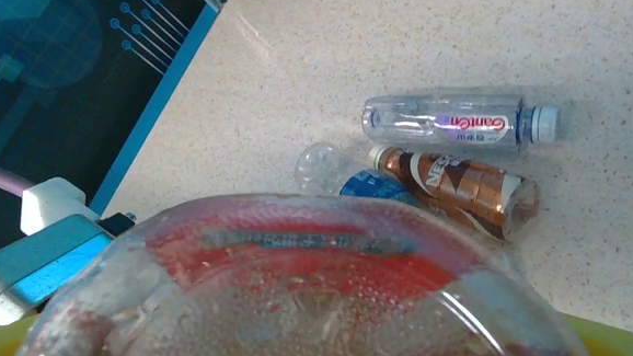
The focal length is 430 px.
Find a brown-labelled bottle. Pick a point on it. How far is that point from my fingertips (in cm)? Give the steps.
Where the fingertips would meet: pixel (293, 310), depth ≈ 9.3 cm
Brown-labelled bottle: pixel (491, 201), depth ≈ 33.5 cm
Forward = object depth − fingertip depth = 33.5 − 9.3 = 24.2 cm
Right of the fingertips ≈ 15.9 cm
Down from the fingertips ≈ 0.5 cm
Straight-line distance = √(forward² + right² + down²) = √(24.2² + 15.9² + 0.5²) = 29.0 cm
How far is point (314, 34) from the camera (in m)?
0.655
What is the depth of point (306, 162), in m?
0.470
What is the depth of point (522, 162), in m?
0.397
